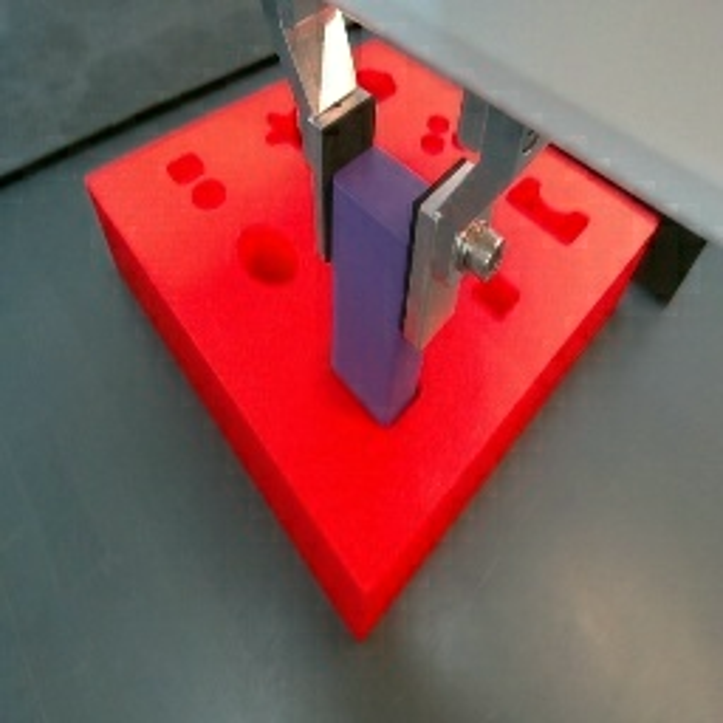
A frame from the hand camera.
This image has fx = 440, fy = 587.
distance from camera to the flat red block at (255, 354)? Round it. Answer in a sentence.
The camera sees the flat red block at (255, 354) at a depth of 19 cm.
Give me the range from the camera to pixel (439, 388). Round it. Tell me briefly.
The distance from the camera to pixel (439, 388) is 18 cm.
Compute the depth of pixel (122, 184) in camera coordinates. Round it. Answer in a sentence.
From where the picture was taken, pixel (122, 184) is about 24 cm away.
Find the depth of pixel (478, 24). Round it. Answer in a sentence.
The estimated depth of pixel (478, 24) from the camera is 7 cm.
Tell me if pixel (18, 218) is nearer to the camera than 50 cm. Write 1 for yes and 0 for no.
1
Taking depth into account, what's the distance between pixel (439, 388) and the flat red block at (255, 354)? Round it. Answer in a sentence.
The direct distance between pixel (439, 388) and the flat red block at (255, 354) works out to 8 cm.
Where along the depth axis is pixel (594, 498), counting from the camera? Round it. Tell me briefly.
The camera is separated from pixel (594, 498) by 21 cm.
Are the camera and pixel (546, 55) more than 3.4 cm apart? Write 1 for yes and 0 for no.
1
